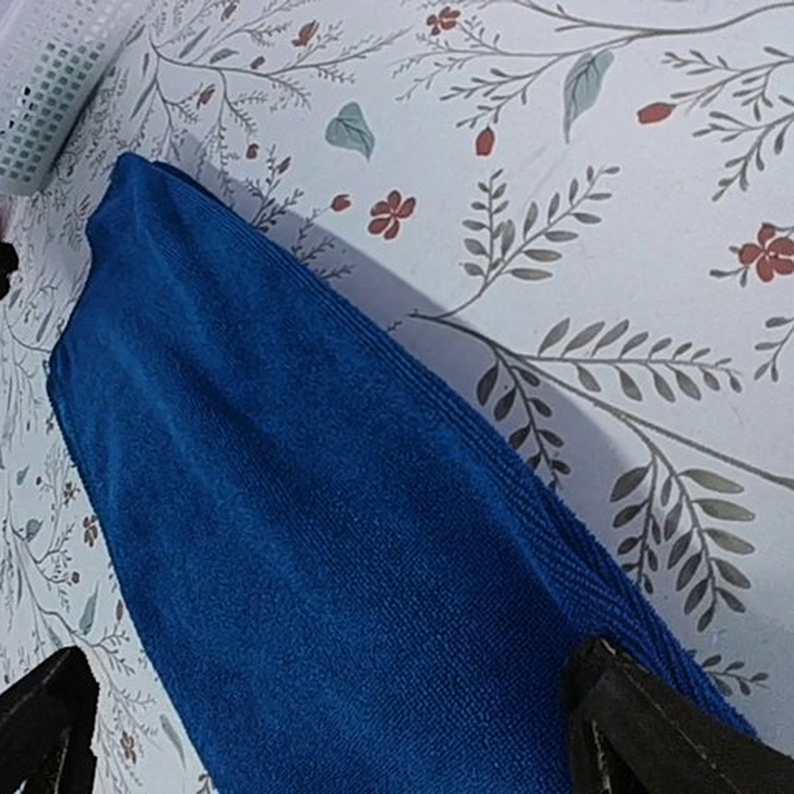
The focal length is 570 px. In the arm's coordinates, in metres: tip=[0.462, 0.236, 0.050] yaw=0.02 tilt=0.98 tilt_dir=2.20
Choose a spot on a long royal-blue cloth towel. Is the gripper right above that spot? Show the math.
Long royal-blue cloth towel: pixel (363, 596)
Going straight down, the gripper lands at: (435, 652)
Gap right in the image: about -0.021 m
Gap up in the image: about 0.014 m
Image right, in the arm's axes = (cos(yaw), sin(yaw)) = (cos(0.02), sin(0.02)) = (1.000, 0.020)
Image up, in the arm's axes = (-sin(yaw), cos(yaw)) = (-0.020, 1.000)
Move = gap right * image right + gap up * image up = -0.021 * (1.000, 0.020) + 0.014 * (-0.020, 1.000) = (-0.021, 0.014) m
Goal = tip + move = (0.462, 0.236) + (-0.021, 0.014) = (0.441, 0.250) m
Length of the move = sqrt((-0.021)^2 + 0.014^2) = 0.025 m
Lined up (within 0.02 m)? 0.025 >= 0.02, so no
